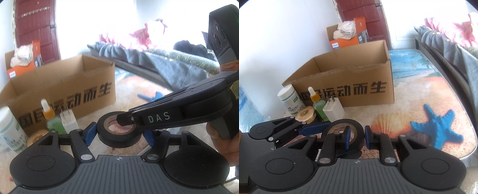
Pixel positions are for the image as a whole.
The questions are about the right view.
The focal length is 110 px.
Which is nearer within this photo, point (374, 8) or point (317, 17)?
point (317, 17)

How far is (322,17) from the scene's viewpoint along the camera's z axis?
124.6 centimetres

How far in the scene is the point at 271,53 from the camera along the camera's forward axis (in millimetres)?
676

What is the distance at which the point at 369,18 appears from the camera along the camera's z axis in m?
1.567

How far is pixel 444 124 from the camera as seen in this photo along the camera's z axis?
174mm

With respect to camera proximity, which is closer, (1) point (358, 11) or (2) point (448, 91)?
(2) point (448, 91)

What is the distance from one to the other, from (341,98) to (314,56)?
1171mm

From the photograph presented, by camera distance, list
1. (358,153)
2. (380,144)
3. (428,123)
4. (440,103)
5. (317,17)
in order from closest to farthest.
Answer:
(380,144) → (358,153) → (428,123) → (440,103) → (317,17)

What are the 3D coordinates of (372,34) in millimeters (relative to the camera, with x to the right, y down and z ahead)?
(267, -1248, 1770)

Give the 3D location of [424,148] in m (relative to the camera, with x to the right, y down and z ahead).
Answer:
(0.050, 0.035, 0.068)

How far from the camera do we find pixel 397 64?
1.362ft

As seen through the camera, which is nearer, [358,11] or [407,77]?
[407,77]

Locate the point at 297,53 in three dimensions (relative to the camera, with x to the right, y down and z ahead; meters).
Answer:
(-0.625, -0.500, 0.951)

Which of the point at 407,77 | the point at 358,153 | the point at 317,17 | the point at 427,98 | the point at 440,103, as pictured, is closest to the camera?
the point at 358,153

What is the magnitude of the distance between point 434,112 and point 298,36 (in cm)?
130.2

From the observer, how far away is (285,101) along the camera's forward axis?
0.800 feet

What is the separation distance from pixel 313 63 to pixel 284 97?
0.243 metres

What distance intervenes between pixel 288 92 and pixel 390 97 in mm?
247

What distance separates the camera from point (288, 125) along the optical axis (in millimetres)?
148

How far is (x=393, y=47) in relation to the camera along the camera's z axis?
1.844 meters

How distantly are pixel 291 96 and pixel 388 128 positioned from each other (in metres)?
0.243

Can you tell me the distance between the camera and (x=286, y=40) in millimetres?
790

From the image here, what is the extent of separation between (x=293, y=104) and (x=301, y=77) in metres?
0.144
